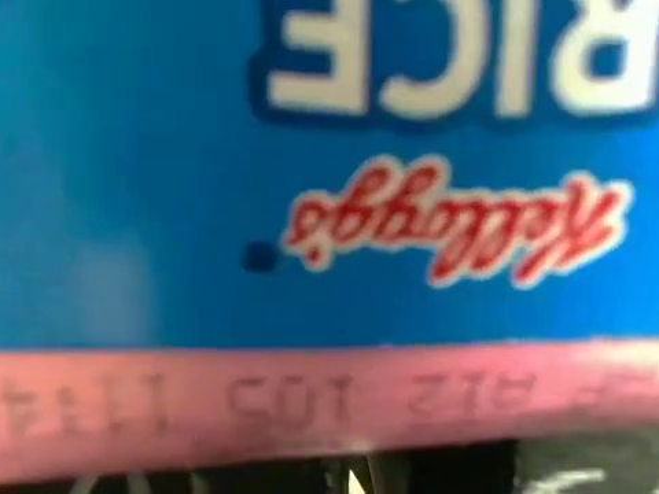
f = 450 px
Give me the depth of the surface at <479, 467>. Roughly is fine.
Depth: 42 millimetres.
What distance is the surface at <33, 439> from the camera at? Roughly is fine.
Roughly 30 millimetres from the viewpoint.
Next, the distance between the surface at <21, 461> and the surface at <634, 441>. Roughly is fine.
I'd say 46 millimetres.
